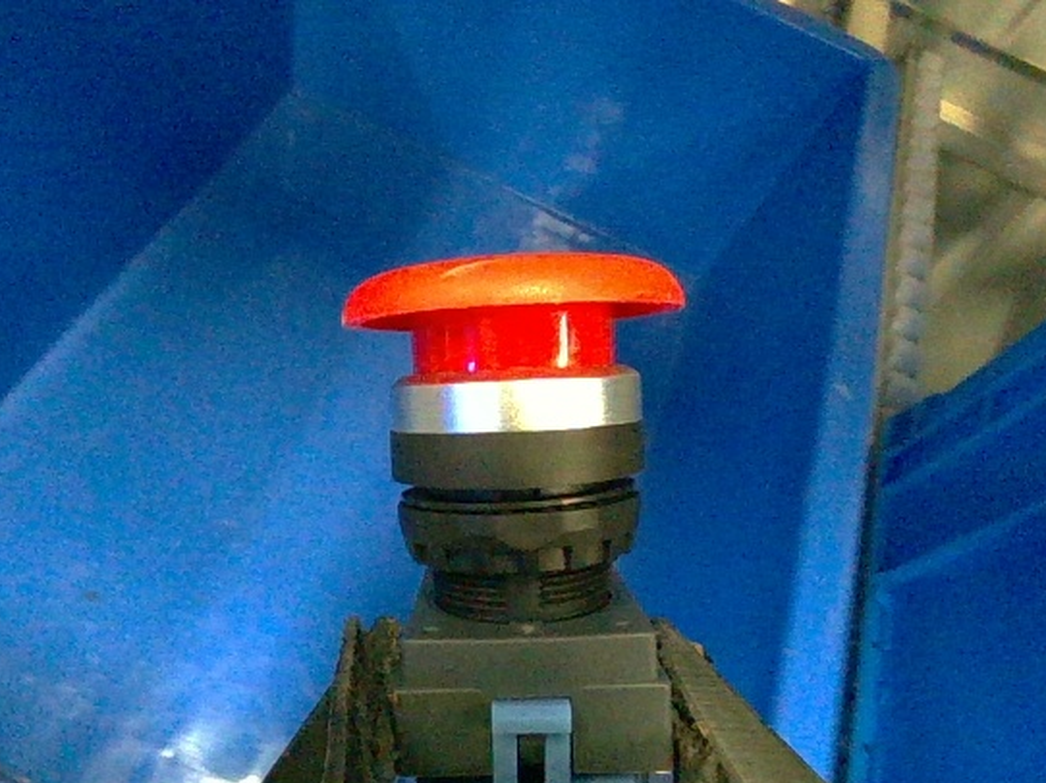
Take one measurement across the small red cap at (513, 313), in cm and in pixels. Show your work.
Physical size ~ 1.3 cm
Edges: (511, 255), (517, 375)
Size in the image = sqrt((517 - 511)**2 + (375 - 255)**2) = 120 px
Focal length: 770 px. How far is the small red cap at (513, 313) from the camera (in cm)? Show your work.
Depth = focal length * physical size / size in the image = 770 * 1.3 / 120 = 8.3 cm
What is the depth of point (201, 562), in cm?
34.0
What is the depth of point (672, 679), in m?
0.084
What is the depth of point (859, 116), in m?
0.378
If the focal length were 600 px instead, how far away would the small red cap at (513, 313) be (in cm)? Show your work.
Depth = focal length * physical size / size in the image = 600 * 1.3 / 120 = 6.5 cm
